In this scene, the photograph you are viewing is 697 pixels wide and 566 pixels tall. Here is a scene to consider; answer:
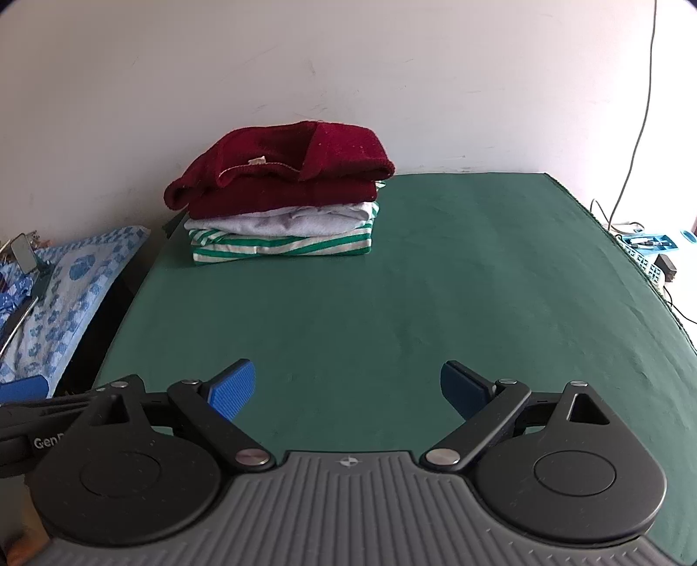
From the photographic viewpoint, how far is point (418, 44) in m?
0.45

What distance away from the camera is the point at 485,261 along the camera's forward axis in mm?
405

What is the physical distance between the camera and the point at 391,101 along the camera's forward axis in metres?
0.53

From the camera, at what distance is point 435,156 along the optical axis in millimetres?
599

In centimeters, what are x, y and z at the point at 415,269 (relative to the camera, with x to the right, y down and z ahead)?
(7.6, -2.1, 40.3)

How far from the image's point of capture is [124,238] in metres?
0.55

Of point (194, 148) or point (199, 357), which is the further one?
point (194, 148)

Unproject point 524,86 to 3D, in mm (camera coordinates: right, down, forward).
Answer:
(339, -400, 496)

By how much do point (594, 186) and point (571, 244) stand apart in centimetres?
40.2

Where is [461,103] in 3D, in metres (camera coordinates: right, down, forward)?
(0.204, -0.351, 0.528)

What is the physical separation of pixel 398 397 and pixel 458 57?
0.57 metres

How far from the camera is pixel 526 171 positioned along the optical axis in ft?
2.04

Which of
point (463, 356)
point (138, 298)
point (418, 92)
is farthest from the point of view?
point (418, 92)

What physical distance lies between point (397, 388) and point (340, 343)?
7.7 cm

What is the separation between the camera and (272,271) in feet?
1.37

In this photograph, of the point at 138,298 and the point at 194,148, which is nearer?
the point at 138,298

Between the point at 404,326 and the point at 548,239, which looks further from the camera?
the point at 548,239

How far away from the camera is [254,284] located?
0.40 metres

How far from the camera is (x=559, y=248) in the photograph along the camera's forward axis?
1.368ft

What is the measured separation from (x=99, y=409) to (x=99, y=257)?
63.5 centimetres

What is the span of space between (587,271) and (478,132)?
1.165 feet

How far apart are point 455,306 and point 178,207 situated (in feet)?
1.26

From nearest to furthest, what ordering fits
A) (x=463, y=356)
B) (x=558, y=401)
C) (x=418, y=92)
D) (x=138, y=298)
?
(x=558, y=401) < (x=463, y=356) < (x=138, y=298) < (x=418, y=92)
